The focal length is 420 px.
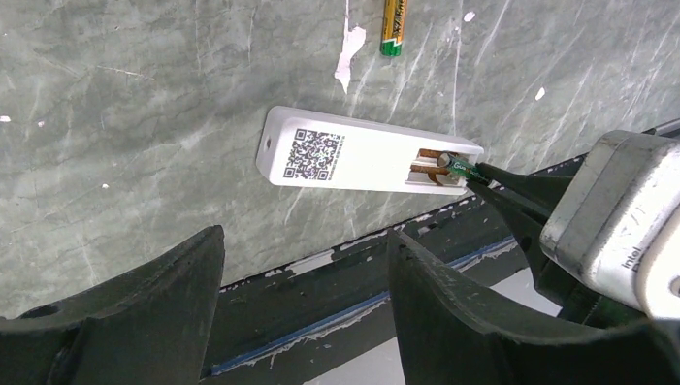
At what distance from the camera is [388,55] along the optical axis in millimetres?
218

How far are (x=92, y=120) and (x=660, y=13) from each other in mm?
426

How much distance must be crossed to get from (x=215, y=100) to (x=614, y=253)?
0.160 metres

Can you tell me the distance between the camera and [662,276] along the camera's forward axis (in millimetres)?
101

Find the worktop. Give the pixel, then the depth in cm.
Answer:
(56, 97), 15.4 cm

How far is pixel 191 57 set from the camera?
17.4cm

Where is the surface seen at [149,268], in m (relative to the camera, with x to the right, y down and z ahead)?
(-0.047, 0.019, 0.101)

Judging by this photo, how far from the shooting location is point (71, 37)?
0.148 metres

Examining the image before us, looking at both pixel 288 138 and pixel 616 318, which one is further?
pixel 288 138

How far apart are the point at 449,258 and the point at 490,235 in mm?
47

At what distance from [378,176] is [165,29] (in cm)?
12.9

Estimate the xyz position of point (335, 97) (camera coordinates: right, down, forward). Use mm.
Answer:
(-3, -50, 221)

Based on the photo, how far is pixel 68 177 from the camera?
169 mm

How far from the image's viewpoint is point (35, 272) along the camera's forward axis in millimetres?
180

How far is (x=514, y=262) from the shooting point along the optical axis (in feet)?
1.342

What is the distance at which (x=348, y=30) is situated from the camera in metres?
0.207

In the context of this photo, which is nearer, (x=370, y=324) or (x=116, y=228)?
(x=116, y=228)

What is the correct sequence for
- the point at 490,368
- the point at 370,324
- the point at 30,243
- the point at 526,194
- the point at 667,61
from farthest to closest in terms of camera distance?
the point at 667,61 → the point at 370,324 → the point at 526,194 → the point at 30,243 → the point at 490,368
